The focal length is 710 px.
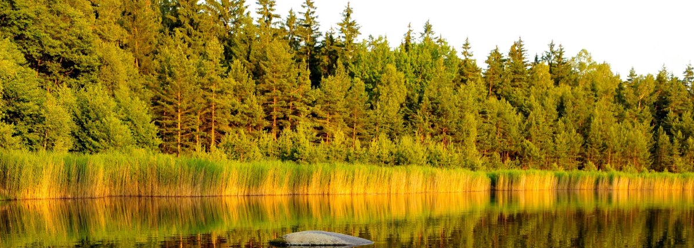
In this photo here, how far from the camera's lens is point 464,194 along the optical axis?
39166 millimetres

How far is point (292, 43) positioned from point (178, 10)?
13.2 meters

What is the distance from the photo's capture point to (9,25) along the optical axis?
45.3 m

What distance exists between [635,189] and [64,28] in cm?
4020

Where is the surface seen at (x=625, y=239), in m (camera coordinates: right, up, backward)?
(6.80, -2.82, -17.05)

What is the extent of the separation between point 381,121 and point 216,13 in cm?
2422

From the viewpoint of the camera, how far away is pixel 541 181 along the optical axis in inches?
1813

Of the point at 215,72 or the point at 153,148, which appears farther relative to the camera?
the point at 215,72

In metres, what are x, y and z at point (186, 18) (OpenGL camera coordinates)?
(-16.24, 10.62, -72.27)

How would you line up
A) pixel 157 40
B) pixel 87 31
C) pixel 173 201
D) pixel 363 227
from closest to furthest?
pixel 363 227, pixel 173 201, pixel 87 31, pixel 157 40

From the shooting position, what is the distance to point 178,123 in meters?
51.5

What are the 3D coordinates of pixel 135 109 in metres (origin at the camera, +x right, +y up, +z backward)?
(-13.84, 0.95, -46.92)

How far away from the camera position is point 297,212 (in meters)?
23.5

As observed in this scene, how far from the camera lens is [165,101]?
52.6 meters

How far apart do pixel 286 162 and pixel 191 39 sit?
37551mm

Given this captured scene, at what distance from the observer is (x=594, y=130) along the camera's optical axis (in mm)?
73527

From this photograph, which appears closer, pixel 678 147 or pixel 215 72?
pixel 215 72

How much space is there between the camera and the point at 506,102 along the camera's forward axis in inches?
2882

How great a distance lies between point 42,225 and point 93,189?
431 inches

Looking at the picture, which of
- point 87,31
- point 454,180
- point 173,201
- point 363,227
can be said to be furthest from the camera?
point 87,31

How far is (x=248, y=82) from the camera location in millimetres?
58032

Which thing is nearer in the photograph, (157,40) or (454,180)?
(454,180)

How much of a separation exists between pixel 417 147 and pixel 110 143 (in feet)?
67.0
